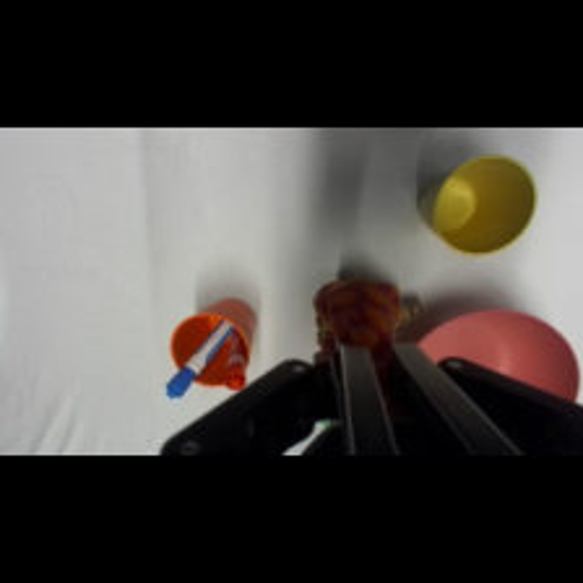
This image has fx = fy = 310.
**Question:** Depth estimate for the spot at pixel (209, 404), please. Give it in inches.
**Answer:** It's about 16.4 in away.

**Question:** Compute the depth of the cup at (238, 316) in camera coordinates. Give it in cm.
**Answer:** 32.2 cm from the camera.

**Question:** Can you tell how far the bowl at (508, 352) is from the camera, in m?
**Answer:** 0.356 m from the camera.

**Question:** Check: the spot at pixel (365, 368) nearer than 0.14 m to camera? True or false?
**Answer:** True

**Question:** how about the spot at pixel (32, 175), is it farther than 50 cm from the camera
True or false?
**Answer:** False

